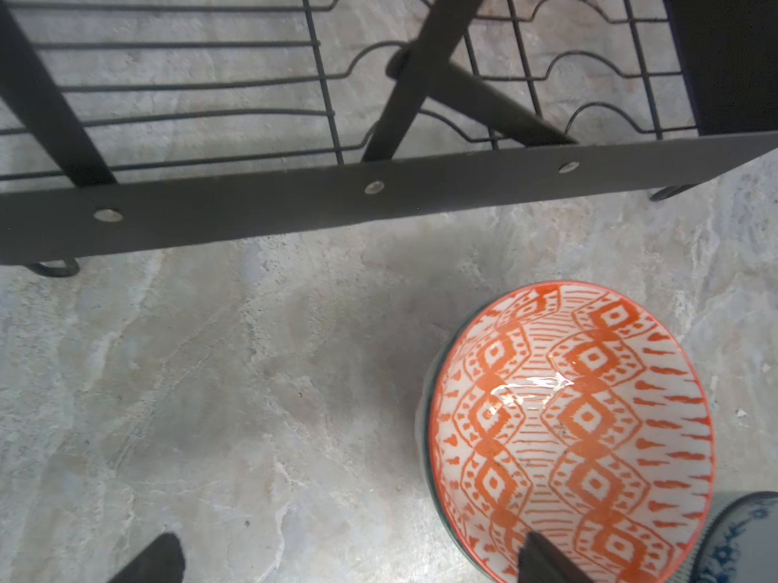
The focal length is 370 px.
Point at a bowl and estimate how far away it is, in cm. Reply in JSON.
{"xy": [564, 431], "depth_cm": 18.7}
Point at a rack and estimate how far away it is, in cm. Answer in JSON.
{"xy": [299, 150], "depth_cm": 20.0}
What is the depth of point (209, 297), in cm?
18.1
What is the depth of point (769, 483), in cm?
25.5
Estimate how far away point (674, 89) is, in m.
0.27
